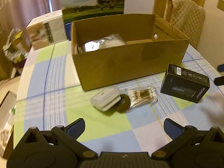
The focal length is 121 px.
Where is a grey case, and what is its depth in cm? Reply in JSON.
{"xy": [106, 98], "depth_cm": 25.8}
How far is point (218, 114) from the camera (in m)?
0.299
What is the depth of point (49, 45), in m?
0.468
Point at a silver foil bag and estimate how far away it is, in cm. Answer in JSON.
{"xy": [102, 42], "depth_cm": 38.9}
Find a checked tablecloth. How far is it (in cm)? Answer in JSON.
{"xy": [52, 87], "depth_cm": 33.1}
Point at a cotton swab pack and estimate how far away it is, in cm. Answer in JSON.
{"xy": [142, 95], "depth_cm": 30.9}
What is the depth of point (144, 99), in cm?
30.5
